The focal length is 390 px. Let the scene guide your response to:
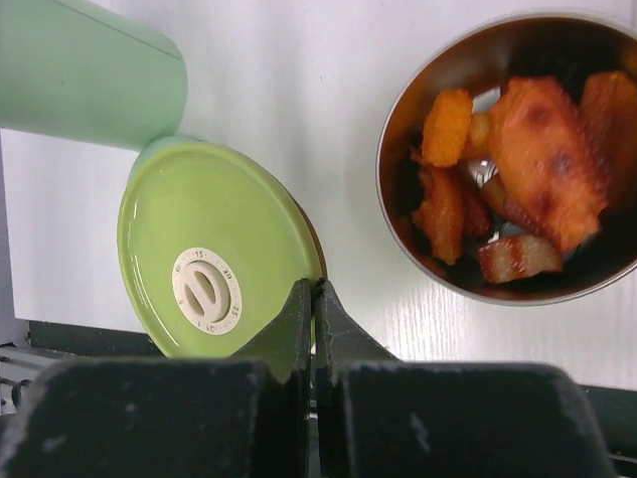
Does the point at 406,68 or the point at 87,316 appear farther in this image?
the point at 87,316

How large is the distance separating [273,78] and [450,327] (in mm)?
211

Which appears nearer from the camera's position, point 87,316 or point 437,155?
point 437,155

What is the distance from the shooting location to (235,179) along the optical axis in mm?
152

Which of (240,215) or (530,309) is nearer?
(240,215)

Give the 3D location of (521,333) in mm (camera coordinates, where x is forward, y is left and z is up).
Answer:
(214, -112, -52)

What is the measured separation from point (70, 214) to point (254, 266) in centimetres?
36.2

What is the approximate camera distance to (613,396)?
0.648 ft

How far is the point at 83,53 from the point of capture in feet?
0.836

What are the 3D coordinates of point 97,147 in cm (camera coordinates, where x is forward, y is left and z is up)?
(39.6, 22.5, 9.3)

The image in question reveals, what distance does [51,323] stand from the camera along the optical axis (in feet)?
1.521

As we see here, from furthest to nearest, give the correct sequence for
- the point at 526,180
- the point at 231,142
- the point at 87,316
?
the point at 87,316, the point at 231,142, the point at 526,180

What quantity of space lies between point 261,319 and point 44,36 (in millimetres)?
220

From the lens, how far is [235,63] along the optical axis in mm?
304

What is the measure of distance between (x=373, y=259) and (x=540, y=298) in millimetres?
113

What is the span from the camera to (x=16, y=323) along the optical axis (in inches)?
20.56

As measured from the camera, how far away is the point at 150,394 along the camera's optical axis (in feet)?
0.105

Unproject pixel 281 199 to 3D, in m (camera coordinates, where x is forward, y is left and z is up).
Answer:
(0.144, 0.014, 0.014)

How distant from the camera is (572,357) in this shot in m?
0.203

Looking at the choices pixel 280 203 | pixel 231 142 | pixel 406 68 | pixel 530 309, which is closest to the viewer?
pixel 280 203

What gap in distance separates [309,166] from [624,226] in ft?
0.596

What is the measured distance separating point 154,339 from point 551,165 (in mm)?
197

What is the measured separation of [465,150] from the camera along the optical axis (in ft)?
0.633
